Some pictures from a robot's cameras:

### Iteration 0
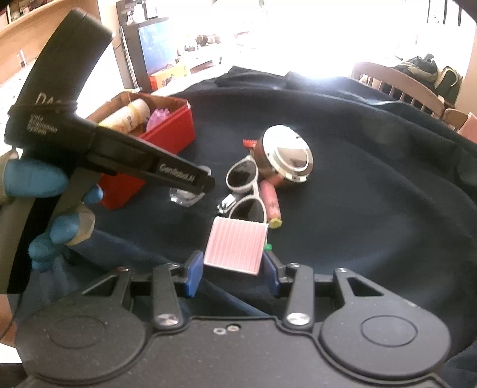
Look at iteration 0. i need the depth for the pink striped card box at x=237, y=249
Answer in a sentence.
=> Looking through the camera, the pink striped card box at x=237, y=249 is about 13.0 centimeters away.

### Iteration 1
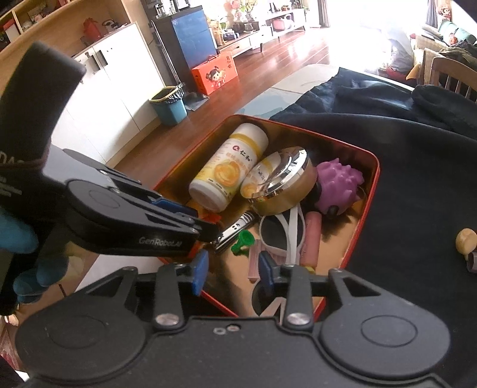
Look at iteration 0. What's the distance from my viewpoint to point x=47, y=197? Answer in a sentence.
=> Judging by eye, point x=47, y=197 is 9.4 centimeters from the camera.
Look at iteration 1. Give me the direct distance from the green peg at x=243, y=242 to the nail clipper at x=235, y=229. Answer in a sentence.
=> As the crow flies, the green peg at x=243, y=242 to the nail clipper at x=235, y=229 is 1.7 centimeters.
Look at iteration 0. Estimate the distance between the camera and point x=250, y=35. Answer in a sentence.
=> From where the picture was taken, point x=250, y=35 is about 290.5 centimeters away.
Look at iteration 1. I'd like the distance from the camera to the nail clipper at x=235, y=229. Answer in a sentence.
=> The nail clipper at x=235, y=229 is at a depth of 22.2 centimeters.
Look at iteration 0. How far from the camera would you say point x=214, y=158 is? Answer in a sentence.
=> The camera's distance to point x=214, y=158 comes out to 30.8 centimeters.
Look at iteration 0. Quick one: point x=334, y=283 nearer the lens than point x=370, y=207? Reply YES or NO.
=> YES.
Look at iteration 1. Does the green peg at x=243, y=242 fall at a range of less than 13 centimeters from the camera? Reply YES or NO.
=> NO.
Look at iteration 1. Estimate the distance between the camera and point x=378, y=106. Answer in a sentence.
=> Along the camera's viewing axis, point x=378, y=106 is 29.3 centimeters out.
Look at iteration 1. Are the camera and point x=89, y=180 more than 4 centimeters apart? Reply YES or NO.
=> YES.
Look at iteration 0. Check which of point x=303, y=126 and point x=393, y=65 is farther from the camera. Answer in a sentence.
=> As for point x=303, y=126 and point x=393, y=65, the farther away is point x=393, y=65.
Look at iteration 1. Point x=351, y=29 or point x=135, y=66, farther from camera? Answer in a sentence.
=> As for point x=351, y=29 and point x=135, y=66, the farther away is point x=351, y=29.
